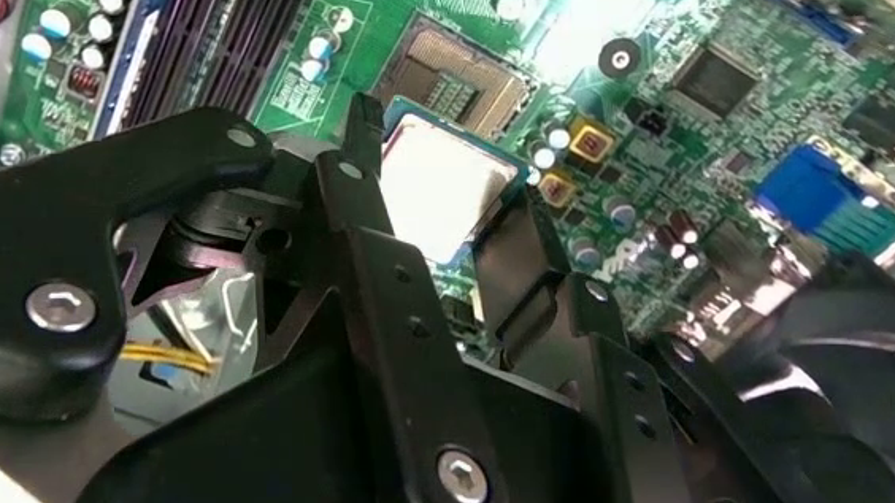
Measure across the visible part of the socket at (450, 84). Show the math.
True size ≈ 4.1 cm
Edges: (394, 52), (511, 118)
Size in the image = √((511 − 394)² + (118 − 52)²) = 134 px
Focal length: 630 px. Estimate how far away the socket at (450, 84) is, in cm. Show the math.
Depth = focal length × true size / size in the image = 630 × 4.1 / 134 = 19.3 cm
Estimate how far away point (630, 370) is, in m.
0.096
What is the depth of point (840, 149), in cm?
19.4
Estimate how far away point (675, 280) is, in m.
0.226
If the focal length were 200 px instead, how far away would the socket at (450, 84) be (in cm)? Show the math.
Depth = focal length × true size / size in the image = 200 × 4.1 / 134 = 6.1 cm
